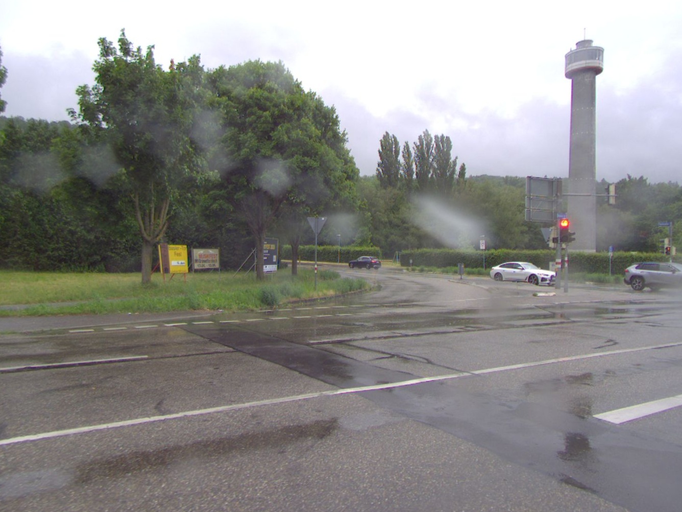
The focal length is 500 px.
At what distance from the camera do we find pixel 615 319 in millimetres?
13245

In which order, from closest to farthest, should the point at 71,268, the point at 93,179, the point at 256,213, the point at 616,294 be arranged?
the point at 93,179 < the point at 616,294 < the point at 256,213 < the point at 71,268

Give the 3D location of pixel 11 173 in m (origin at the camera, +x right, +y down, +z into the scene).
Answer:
(-27.19, -6.55, 39.06)

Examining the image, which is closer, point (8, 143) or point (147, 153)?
point (147, 153)

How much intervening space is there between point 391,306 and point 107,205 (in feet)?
36.0

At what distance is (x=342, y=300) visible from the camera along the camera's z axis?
2143 centimetres

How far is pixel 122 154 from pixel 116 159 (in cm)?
92

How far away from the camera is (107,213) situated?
1758 centimetres

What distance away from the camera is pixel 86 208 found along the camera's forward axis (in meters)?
16.9

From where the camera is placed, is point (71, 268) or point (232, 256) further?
point (232, 256)

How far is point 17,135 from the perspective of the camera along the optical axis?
39646 mm

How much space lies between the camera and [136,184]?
58.8 feet

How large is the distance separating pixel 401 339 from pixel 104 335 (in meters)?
7.94

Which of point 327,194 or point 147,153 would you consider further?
point 327,194

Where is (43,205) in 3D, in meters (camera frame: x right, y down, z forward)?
(-24.78, -4.07, 39.56)

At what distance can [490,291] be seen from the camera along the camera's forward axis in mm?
22152

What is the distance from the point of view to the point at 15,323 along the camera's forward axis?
33.7ft

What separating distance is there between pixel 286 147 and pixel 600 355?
18.9 meters

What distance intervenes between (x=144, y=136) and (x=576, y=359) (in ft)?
46.2

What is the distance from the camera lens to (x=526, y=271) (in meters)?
34.2

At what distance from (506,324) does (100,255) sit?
38.4 meters

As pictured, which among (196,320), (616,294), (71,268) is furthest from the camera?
(71,268)

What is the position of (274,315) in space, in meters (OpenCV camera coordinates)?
(-2.17, 1.84, 16.23)
